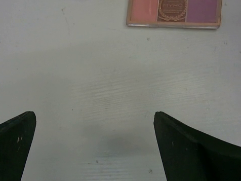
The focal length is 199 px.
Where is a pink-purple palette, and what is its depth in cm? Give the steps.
Location: (173, 8)
Edge pixels: (127, 8), (221, 8)
Apparent span = 221 - 127 = 94 px
True span ≈ 10.5 cm
Depth = focal length * true span / apparent span = 199 * 10.5 / 94 = 22.2 cm
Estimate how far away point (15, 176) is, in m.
0.117
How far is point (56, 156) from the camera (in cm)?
24.4
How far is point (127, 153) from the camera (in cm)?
22.6
